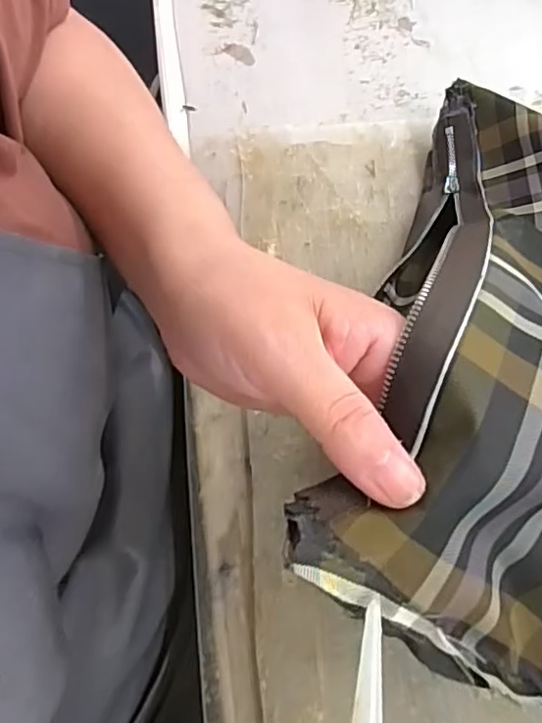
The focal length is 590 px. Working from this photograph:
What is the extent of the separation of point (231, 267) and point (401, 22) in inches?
11.99

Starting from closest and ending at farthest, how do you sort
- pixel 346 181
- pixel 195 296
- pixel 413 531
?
pixel 413 531 → pixel 195 296 → pixel 346 181

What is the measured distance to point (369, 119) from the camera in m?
0.374

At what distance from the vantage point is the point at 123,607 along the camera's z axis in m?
0.313

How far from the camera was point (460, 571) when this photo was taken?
0.185 metres

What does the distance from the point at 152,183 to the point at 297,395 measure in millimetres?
118

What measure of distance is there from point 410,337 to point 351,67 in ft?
0.917

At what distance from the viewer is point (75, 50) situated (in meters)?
0.295

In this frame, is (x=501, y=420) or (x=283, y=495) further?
(x=283, y=495)

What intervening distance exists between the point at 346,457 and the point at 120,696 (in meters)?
0.216

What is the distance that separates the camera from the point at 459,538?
18.1 cm

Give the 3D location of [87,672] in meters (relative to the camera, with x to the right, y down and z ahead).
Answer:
(-0.076, 0.129, 0.315)

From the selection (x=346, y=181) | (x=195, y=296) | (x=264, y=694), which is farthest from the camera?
(x=346, y=181)

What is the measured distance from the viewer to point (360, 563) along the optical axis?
0.184 meters

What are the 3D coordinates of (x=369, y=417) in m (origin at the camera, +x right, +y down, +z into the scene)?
(0.030, 0.014, 0.180)

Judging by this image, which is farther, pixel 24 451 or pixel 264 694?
pixel 264 694

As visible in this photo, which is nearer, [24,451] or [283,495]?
[24,451]

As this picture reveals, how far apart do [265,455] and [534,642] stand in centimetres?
15.5

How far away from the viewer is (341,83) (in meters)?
0.381

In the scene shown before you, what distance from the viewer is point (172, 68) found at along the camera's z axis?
0.399m

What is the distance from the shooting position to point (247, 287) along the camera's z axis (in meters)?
0.200

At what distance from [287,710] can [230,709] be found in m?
0.028

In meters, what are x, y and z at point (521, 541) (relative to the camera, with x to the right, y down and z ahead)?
(0.079, 0.052, 0.194)
